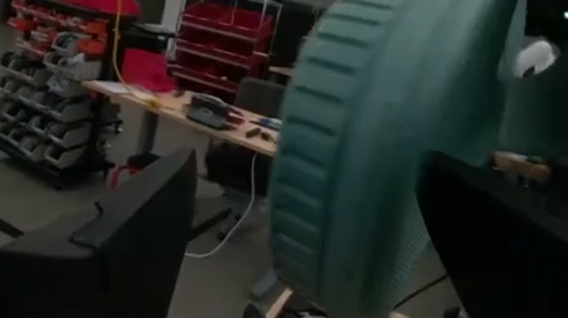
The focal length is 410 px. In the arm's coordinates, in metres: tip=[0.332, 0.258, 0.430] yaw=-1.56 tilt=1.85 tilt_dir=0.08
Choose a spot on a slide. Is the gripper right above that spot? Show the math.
Slide: pixel (404, 108)
Going straight down, the gripper lands at: (285, 254)
Gap right in the picture ≈ 0.016 m
Gap up in the picture ≈ -0.016 m (measured in the arm's xy plane; from this camera angle, the point appears above the landing spot)
Picture right, in the arm's axes = (cos(yaw), sin(yaw)) = (cos(-1.56), sin(-1.56)) = (0.011, -1.000)
Picture up, in the arm's axes = (-sin(yaw), cos(yaw)) = (1.000, 0.011)
Move = gap right × picture right + gap up × picture up = 0.016 × (0.011, -1.000) + (-0.016) × (1.000, 0.011) = (-0.016, -0.016) m
New position = tip + move = (0.332, 0.258) + (-0.016, -0.016) = (0.316, 0.242) m
Length of the move = √((-0.016)² + (-0.016)²) = 0.023 m
Lined up (within 0.02 m)? 0.023 ≥ 0.02, so no
